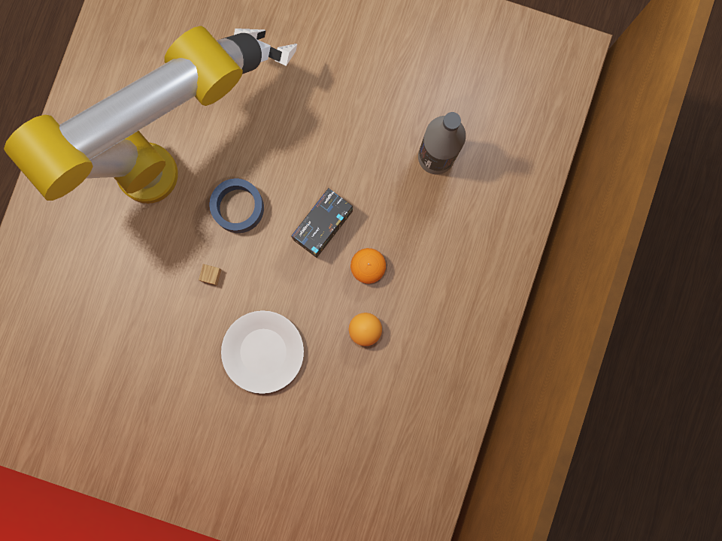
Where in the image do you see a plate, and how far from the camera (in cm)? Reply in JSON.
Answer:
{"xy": [262, 352], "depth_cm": 187.9}

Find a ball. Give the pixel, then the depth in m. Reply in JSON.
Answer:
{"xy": [365, 329], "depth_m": 1.822}

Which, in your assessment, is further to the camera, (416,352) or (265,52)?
(416,352)

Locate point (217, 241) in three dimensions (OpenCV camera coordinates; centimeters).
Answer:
(-29.1, -5.9, 190.1)

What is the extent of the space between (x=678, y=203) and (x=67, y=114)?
1.686 meters

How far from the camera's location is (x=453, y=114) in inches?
63.86

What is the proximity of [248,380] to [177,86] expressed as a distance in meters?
0.617

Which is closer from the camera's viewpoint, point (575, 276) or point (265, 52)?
point (575, 276)

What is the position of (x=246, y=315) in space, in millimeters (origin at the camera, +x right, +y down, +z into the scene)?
(-229, 91, 1866)

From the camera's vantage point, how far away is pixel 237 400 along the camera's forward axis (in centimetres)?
187.4

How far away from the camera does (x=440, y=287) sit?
74.73 inches

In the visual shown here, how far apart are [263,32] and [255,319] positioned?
564 millimetres

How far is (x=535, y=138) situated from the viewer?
1927mm

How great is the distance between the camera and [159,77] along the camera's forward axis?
1543mm

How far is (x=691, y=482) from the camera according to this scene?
259.7cm

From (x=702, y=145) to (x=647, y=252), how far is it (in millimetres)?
351

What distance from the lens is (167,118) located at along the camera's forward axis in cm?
192.1

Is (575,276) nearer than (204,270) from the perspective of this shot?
Yes

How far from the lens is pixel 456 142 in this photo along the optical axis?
1707 millimetres
